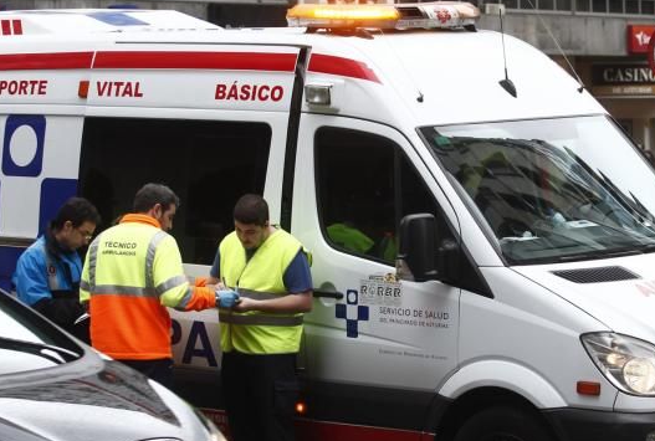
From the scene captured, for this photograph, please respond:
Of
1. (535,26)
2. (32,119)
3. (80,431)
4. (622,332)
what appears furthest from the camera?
(535,26)

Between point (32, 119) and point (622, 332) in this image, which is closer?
point (622, 332)

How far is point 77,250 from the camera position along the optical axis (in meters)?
10.9

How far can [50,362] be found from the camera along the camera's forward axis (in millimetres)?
8531

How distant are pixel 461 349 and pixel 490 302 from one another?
0.29m

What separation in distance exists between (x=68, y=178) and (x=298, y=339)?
2021mm

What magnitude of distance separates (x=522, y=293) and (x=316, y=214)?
137 cm

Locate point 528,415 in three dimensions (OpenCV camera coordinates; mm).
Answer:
(952, 923, 9457)

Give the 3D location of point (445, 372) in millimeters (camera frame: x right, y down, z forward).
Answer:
(570, 733, 9684)

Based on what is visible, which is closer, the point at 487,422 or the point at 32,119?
the point at 487,422

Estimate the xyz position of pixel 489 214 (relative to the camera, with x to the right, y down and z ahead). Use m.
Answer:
(0.78, -0.03, 9.72)

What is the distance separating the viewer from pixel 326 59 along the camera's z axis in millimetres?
10271

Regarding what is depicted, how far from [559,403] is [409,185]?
4.51 ft

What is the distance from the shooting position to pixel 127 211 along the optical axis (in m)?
11.1

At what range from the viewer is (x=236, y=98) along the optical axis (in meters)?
10.6

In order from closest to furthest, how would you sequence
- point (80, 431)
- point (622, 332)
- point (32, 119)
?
point (80, 431)
point (622, 332)
point (32, 119)

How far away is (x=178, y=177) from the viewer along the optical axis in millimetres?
10905

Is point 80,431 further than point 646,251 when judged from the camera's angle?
No

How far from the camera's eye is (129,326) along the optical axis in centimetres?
1013

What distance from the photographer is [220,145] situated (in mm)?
10689

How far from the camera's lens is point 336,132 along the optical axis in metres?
10.2

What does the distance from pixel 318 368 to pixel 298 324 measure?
0.38m

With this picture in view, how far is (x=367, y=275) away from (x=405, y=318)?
1.09ft
